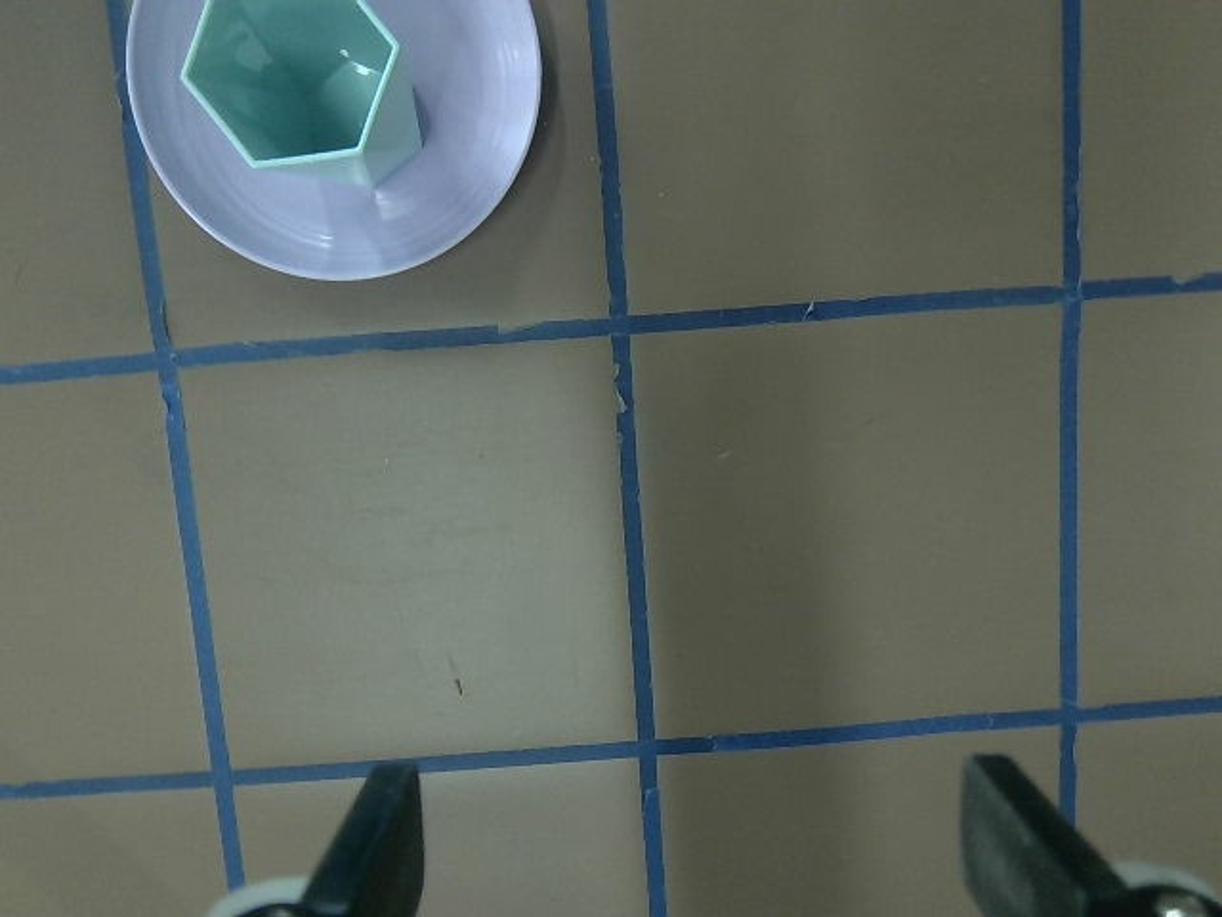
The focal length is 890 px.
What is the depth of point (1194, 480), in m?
0.487
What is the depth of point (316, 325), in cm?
47.0
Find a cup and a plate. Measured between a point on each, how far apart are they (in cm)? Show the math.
Cup: at (302, 81), depth ~ 43.5 cm
Plate: at (472, 48), depth ~ 44.7 cm
Gap across the image ~ 8.4 cm
Depth gap = 44.7 - 43.5 = 1.2 cm
Total distance = sqrt(gap across the image**2 + depth gap**2) = sqrt(8.4**2 + 1.2**2) = 8.5 cm
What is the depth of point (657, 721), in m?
0.502
